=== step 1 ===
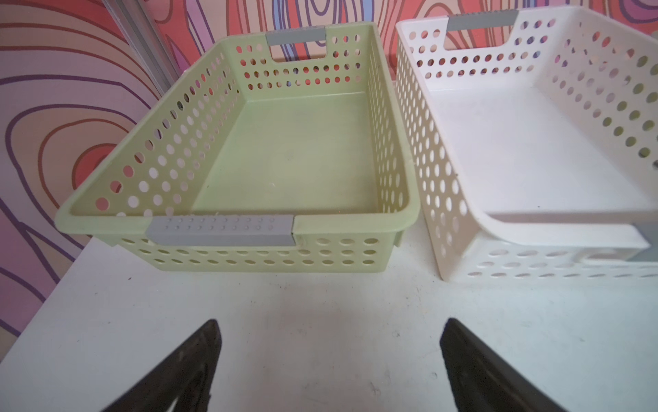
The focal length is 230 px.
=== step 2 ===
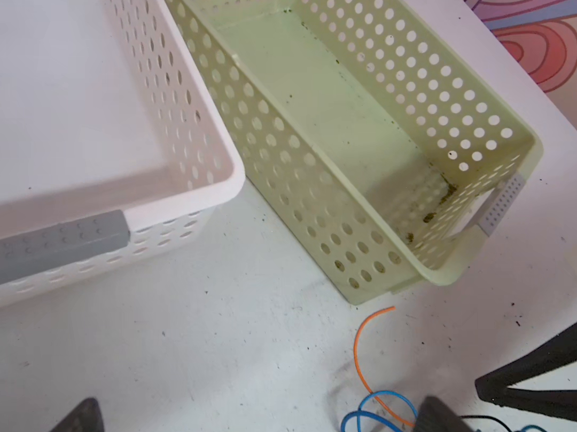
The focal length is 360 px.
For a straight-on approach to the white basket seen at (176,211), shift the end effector 0.04 meters to the left and 0.02 meters up.
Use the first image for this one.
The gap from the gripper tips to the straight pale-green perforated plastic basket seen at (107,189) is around 0.17 meters.
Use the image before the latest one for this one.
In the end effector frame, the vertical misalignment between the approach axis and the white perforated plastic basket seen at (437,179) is 0.03 meters up.
